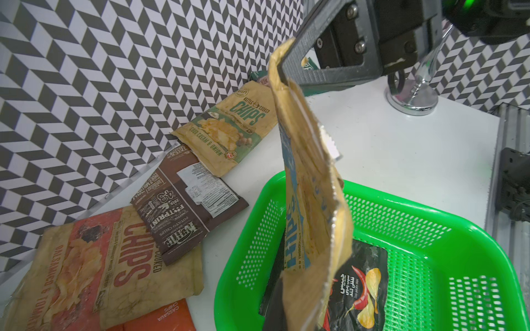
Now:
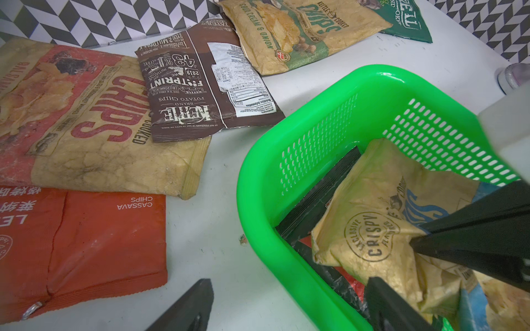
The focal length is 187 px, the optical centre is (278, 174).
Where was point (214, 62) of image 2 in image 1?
[185, 186]
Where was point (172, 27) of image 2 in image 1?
[146, 163]
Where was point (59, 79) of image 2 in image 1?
[88, 247]
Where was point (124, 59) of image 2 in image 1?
[124, 210]
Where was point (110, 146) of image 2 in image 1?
[141, 282]
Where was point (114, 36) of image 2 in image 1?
[108, 190]
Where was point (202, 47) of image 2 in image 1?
[174, 177]
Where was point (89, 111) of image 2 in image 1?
[118, 264]
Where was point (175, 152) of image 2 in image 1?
[182, 265]
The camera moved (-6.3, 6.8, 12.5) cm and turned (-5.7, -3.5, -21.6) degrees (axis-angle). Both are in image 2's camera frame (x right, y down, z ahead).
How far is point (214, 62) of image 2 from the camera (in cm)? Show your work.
In image 1: (185, 186)
Lens distortion: small, but non-square pixels can throw off triangulation
Estimated depth ≈ 27.0 cm
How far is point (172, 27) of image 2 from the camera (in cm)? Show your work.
In image 1: (146, 163)
Lens distortion: small, but non-square pixels can throw off triangulation
Estimated depth ≈ 34.3 cm
